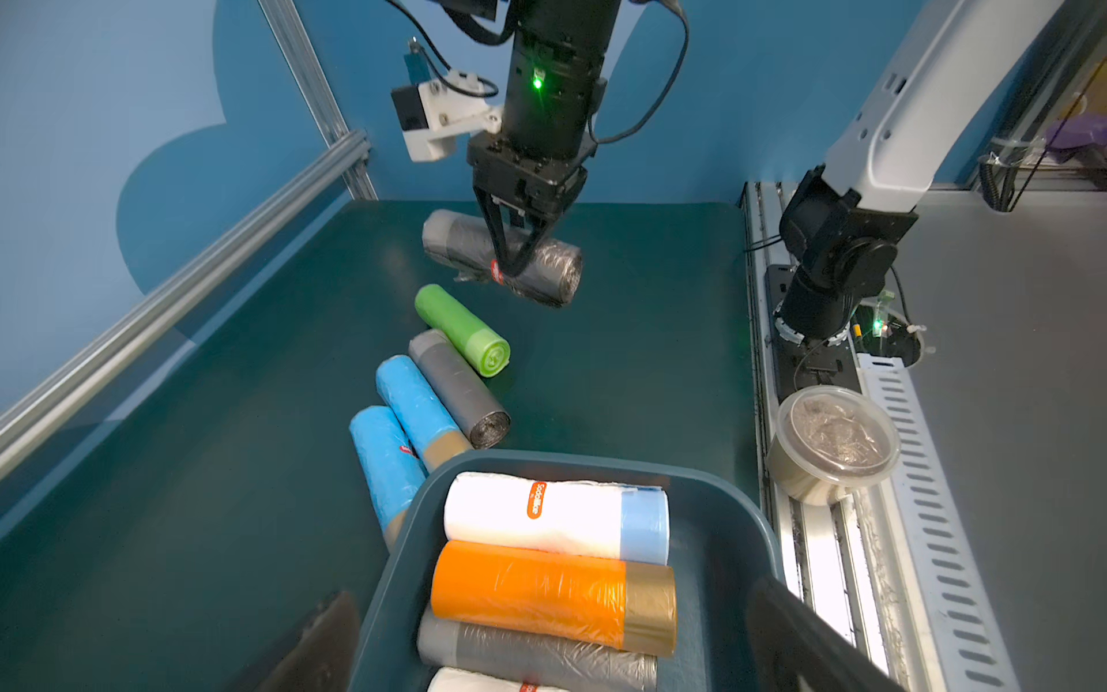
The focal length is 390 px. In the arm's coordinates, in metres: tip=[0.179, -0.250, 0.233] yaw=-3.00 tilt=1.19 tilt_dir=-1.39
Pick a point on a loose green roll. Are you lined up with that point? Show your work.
Loose green roll: at (460, 329)
Going straight down, the gripper lands at: (577, 671)
Error right in the picture ~ -0.113 m
Error up in the picture ~ 0.291 m
Picture right, in the arm's axes = (cos(yaw), sin(yaw)) = (cos(-3.00), sin(-3.00)) = (-0.990, -0.141)
Picture up, in the arm's axes = (-sin(yaw), cos(yaw)) = (0.141, -0.990)
Move = error right * picture right + error up * picture up = -0.113 * (-0.990, -0.141) + 0.291 * (0.141, -0.990) = (0.153, -0.272) m
New position = tip + move = (0.179, -0.250) + (0.153, -0.272) = (0.332, -0.522) m
Length of the move = sqrt(0.153**2 + (-0.272)**2) = 0.312 m
Lined up (within 0.02 m)? 0.312 >= 0.02, so no
